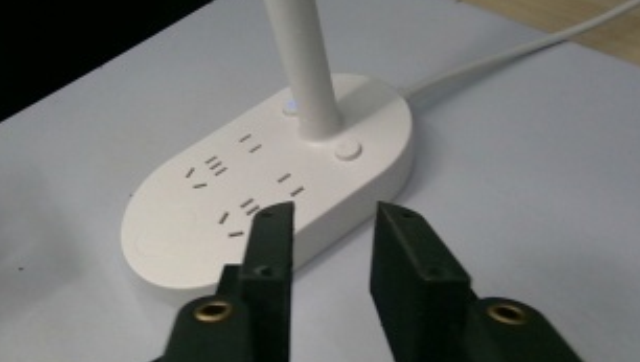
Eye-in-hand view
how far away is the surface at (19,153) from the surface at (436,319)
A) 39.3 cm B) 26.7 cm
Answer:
A
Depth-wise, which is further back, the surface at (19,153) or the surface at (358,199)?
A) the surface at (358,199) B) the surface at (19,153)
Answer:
B
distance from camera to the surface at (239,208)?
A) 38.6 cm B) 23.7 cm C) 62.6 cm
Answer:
B
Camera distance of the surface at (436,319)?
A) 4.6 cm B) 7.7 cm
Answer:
B
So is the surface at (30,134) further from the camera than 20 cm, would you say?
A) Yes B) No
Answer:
A
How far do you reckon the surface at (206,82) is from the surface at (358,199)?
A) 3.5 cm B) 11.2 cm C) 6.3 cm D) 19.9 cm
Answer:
D
